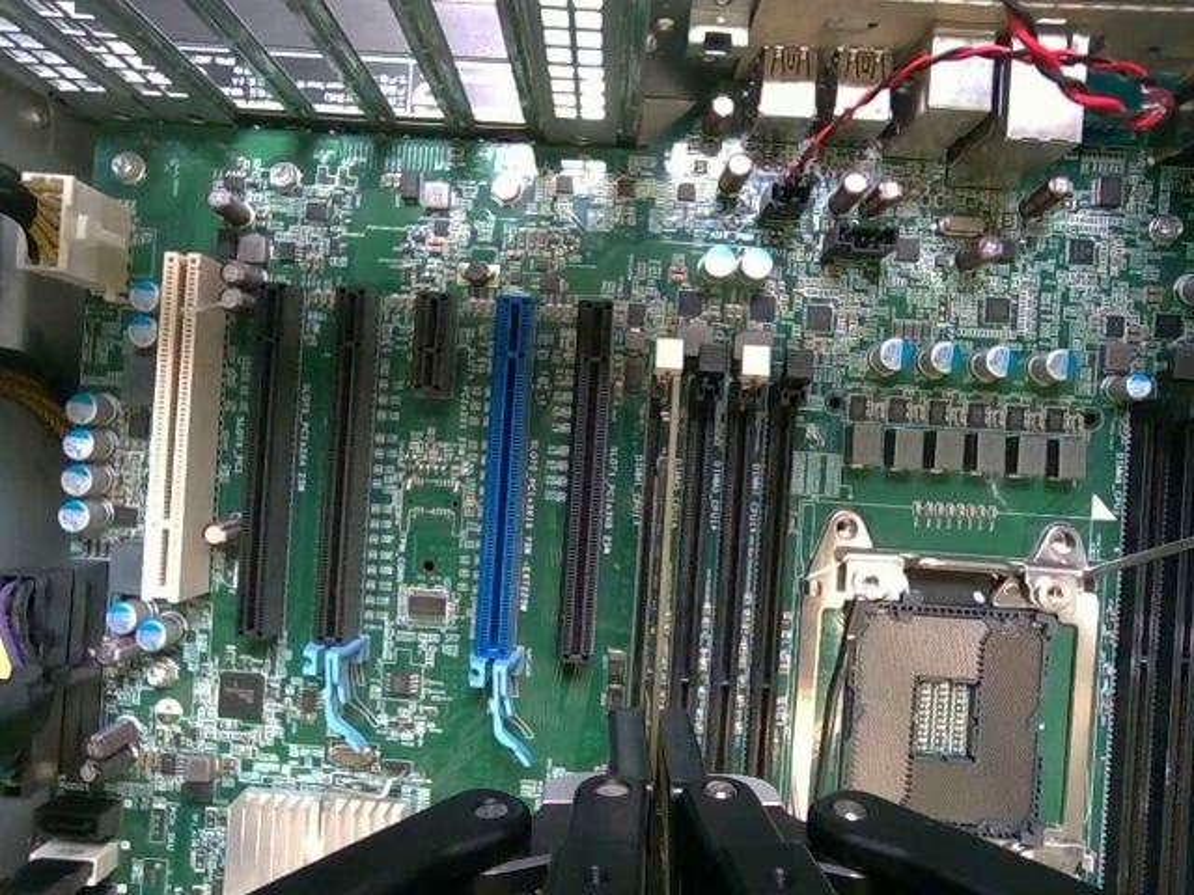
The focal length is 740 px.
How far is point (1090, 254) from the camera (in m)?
0.189
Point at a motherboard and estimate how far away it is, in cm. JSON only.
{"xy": [536, 439], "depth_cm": 19.2}
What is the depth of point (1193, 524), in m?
0.186
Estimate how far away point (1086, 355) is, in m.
0.189
